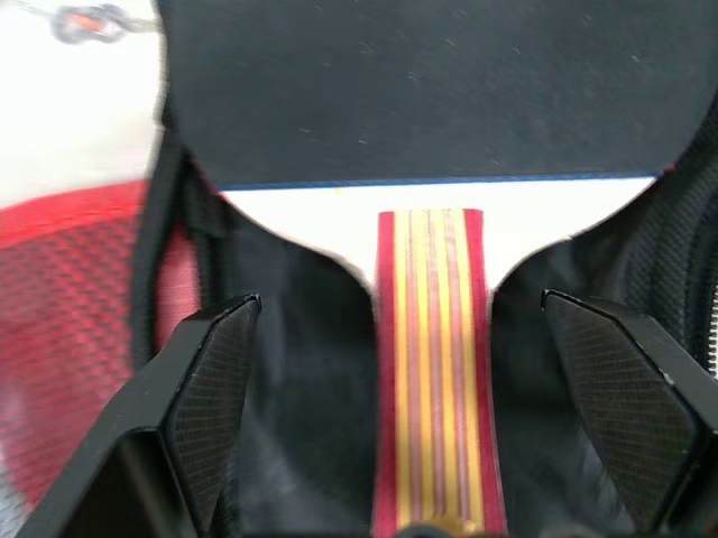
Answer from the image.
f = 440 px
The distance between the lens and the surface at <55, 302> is 0.13 meters.
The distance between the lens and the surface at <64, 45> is 0.17 meters.
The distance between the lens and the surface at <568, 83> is 0.11 meters.
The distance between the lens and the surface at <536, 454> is 0.11 meters.
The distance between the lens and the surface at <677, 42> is 0.12 meters.
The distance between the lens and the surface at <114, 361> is 0.13 meters.
